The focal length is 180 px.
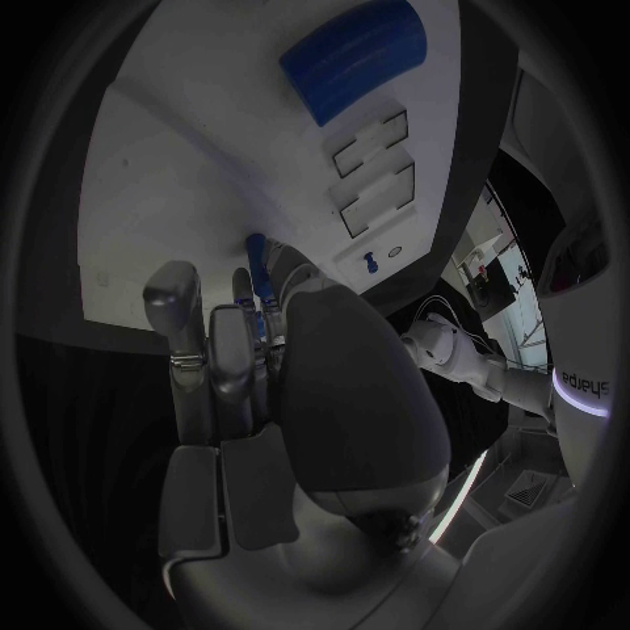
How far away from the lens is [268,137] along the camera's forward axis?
0.078 m

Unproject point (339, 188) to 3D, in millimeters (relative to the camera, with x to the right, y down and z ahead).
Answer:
(21, -72, 112)

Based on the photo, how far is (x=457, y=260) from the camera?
122.7cm

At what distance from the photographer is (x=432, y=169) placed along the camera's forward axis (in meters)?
0.126

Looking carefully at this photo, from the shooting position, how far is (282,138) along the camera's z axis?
0.268 feet

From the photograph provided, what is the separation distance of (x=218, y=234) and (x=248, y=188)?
0.125ft

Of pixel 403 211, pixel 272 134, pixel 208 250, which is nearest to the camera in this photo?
pixel 272 134

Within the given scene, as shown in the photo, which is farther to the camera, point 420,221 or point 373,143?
point 420,221

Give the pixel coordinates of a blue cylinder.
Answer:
(352,57)

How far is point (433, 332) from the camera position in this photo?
0.325 m

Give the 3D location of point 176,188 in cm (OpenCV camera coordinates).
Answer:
(-7.9, -6.0, 7.6)

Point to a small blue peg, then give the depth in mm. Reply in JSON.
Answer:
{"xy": [256, 259], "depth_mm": 121}

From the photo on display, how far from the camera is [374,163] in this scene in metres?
0.100

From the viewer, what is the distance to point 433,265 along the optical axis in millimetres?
374

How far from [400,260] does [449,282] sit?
1.419 meters

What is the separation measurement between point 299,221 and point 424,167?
0.411ft

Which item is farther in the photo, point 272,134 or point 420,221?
point 420,221

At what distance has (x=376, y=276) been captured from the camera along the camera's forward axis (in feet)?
0.952

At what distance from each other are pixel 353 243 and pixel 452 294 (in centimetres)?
141.5
